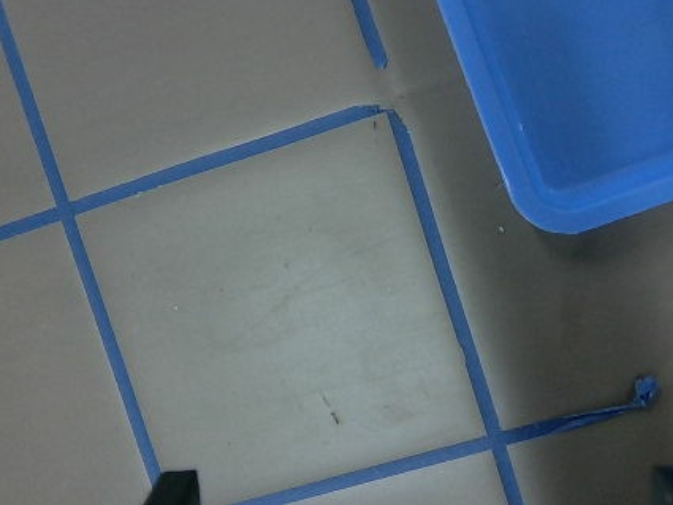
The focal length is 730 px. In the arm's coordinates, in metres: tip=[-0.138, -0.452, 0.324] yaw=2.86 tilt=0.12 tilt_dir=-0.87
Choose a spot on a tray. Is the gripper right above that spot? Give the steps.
Tray: pixel (605, 68)
Where the gripper would land: (442, 273)
Error right in the picture: about 0.107 m
Error up in the picture: about 0.132 m
Picture right, in the arm's axes = (cos(yaw), sin(yaw)) = (cos(2.86), sin(2.86)) = (-0.961, 0.278)
Picture up, in the arm's axes = (-sin(yaw), cos(yaw)) = (-0.278, -0.961)
Move = error right * picture right + error up * picture up = 0.107 * (-0.961, 0.278) + 0.132 * (-0.278, -0.961) = (-0.140, -0.097) m
New position = tip + move = (-0.138, -0.452) + (-0.140, -0.097) = (-0.278, -0.549) m
Distance to move = sqrt((-0.140)^2 + (-0.097)^2) = 0.170 m
Lined up (within 0.02 m)? 0.170 >= 0.02, so no
